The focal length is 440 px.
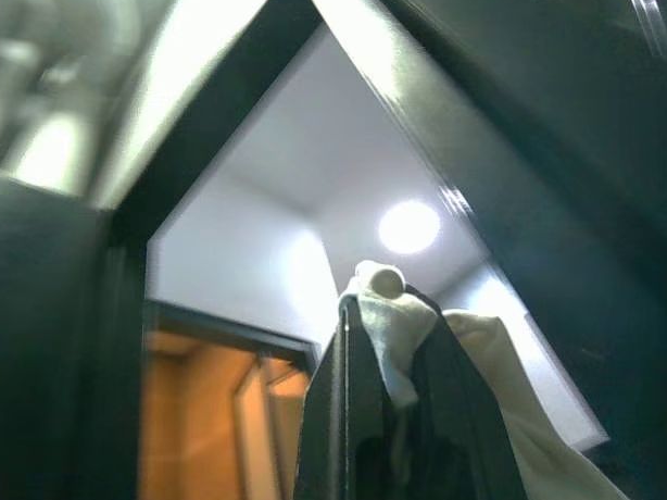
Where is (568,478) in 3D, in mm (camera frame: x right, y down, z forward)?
(44, 42, 82)

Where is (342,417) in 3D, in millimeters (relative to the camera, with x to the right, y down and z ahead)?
(1, 27, 72)

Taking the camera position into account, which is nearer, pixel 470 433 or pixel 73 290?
pixel 470 433

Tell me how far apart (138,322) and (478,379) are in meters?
0.909

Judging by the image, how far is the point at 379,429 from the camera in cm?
7.1

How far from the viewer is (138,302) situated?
2.953 ft

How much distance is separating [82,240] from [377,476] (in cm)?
97.5

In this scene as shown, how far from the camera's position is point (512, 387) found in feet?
0.319

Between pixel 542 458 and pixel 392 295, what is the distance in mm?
42

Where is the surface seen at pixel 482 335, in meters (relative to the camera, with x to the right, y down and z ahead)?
(0.035, 0.020, 0.103)

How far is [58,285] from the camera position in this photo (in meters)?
0.824

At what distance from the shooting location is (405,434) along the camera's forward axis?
0.071 metres

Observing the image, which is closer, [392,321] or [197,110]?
[392,321]

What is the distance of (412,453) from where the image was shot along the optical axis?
6.9 centimetres

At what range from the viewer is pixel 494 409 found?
75 millimetres

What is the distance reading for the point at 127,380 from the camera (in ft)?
2.712

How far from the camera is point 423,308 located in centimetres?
9.0

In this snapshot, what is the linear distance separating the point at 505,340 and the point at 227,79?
85.6 centimetres

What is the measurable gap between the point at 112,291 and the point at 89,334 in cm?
9.2

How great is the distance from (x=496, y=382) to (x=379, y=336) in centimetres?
3.4
